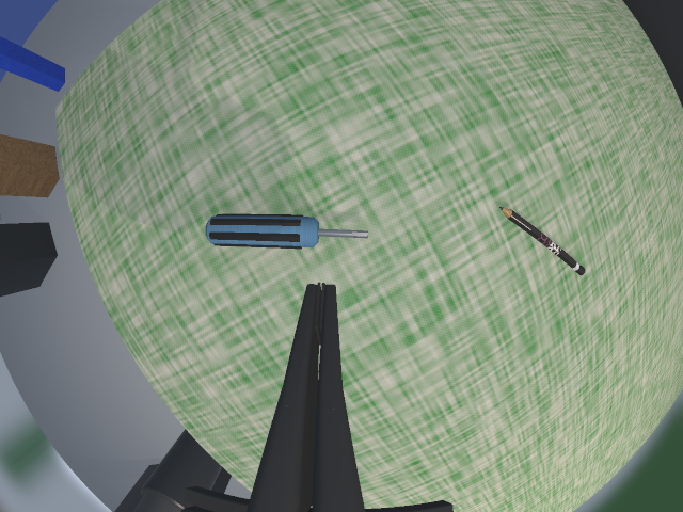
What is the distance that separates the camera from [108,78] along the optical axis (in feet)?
0.516

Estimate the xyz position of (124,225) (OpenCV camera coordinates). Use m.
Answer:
(-0.184, -0.026, 0.173)

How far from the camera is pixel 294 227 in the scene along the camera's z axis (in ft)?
0.506

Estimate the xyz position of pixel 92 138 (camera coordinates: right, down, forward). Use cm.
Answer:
(-24.7, -11.7, 16.4)

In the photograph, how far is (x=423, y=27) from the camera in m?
0.156

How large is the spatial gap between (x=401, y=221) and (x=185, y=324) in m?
0.181

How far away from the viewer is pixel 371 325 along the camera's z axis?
0.591ft

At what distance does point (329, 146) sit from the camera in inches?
6.61

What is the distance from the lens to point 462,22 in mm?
154

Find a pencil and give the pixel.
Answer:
(542,239)

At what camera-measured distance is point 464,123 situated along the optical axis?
0.165m

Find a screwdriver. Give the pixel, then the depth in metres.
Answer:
(270,230), 0.154 metres

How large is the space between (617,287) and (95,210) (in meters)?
0.534

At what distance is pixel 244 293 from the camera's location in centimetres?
17.8

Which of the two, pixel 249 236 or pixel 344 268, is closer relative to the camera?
pixel 249 236

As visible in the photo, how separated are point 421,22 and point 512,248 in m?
0.199

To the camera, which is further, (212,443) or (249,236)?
(212,443)

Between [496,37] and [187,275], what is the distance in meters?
0.333
